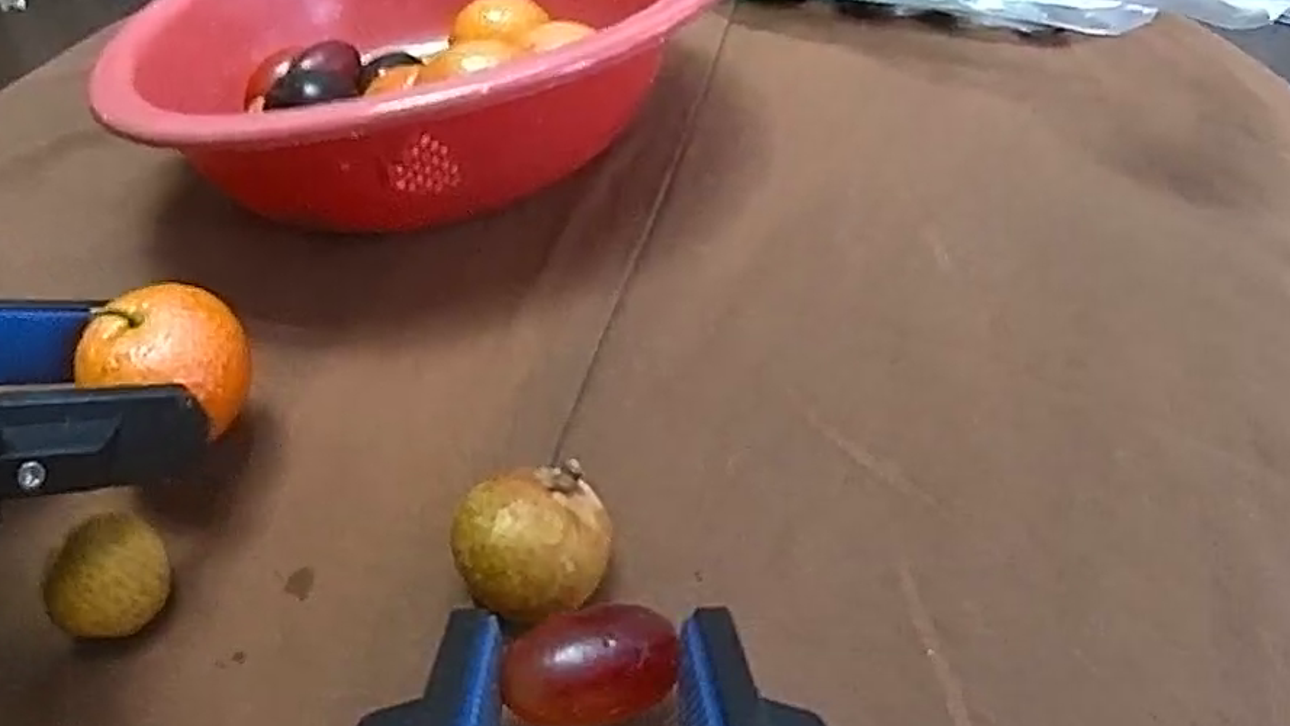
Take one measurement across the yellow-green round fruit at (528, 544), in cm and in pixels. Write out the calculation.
Real size ≈ 2.7 cm
Edges: (456, 567), (612, 519)
Size in pixels = √((612 - 456)² + (567 - 519)²) = 163 px
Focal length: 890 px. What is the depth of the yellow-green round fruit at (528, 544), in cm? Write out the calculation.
Distance from the camera = focal length · real size / size in pixels = 890 · 2.7 / 163 = 14.7 cm
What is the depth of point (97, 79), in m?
0.221
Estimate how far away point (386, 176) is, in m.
0.206
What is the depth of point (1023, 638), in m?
0.143
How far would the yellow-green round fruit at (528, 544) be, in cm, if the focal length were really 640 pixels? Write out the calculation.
Distance from the camera = focal length · real size / size in pixels = 640 · 2.7 / 163 = 10.6 cm
